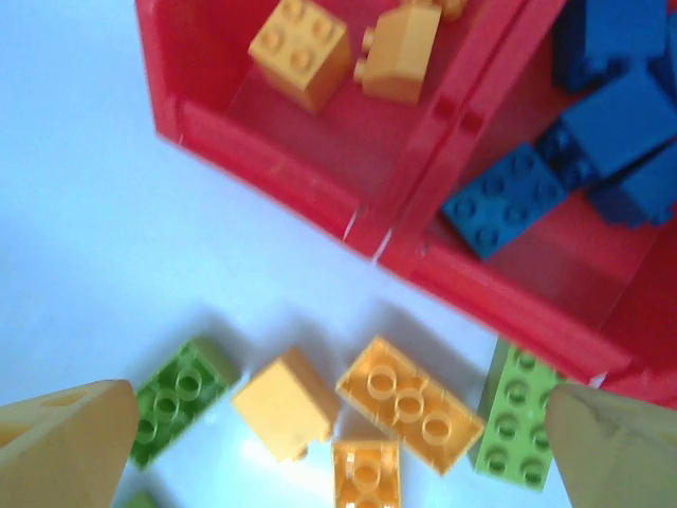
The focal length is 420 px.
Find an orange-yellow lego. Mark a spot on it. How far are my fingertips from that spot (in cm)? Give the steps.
Where the fingertips would meet: at (342, 402), depth ≈ 9.4 cm
Orange-yellow lego: at (288, 406), depth ≈ 18.8 cm
Ahead = object depth − fingertip depth = 18.8 − 9.4 = 9.4 cm
Right of the fingertips ≈ -2.3 cm
Down from the fingertips ≈ 3.6 cm
Straight-line distance = √(ahead² + right² + down²) = √(9.4² + (-2.3)² + 3.6²) = 10.3 cm
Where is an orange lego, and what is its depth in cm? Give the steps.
Location: (384, 385)
Edge pixels: (355, 361), (464, 451)
Span in the image = √((464 − 355)² + (451 − 361)²) = 141 px
Physical span ≈ 6.4 cm
Distance from the camera = focal length × physical span / span in the image = 420 × 6.4 / 141 = 19.1 cm
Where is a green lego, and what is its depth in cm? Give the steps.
Location: (201, 373)
Edge pixels: (152, 378), (191, 420)
Span in the image = √((191 − 152)² + (420 − 378)²) = 57 px
Physical span ≈ 2.9 cm
Distance from the camera = focal length × physical span / span in the image = 420 × 2.9 / 57 = 21.4 cm
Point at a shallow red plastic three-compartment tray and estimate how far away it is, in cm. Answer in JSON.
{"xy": [579, 290], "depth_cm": 20.1}
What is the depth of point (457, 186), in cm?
20.6
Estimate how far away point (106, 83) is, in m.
0.233
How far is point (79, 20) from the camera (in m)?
0.236
